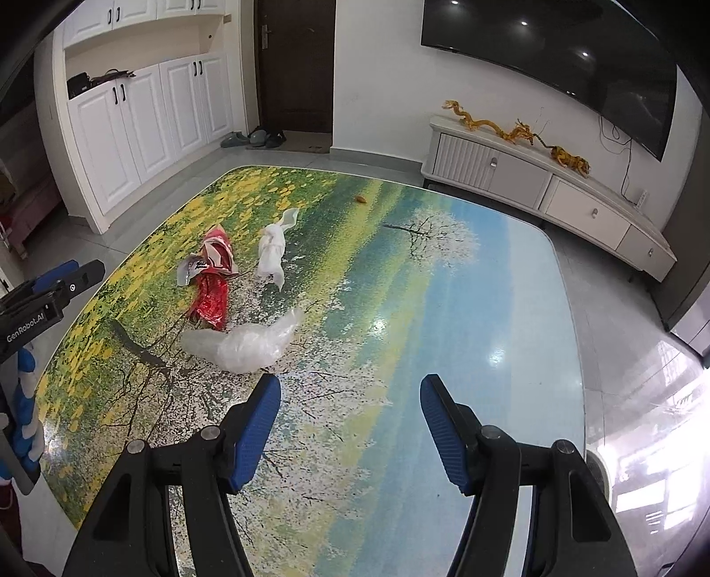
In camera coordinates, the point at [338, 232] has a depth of 31.4 cm.
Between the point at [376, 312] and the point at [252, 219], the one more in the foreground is the point at [376, 312].
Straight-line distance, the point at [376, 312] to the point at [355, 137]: 159.4 cm.
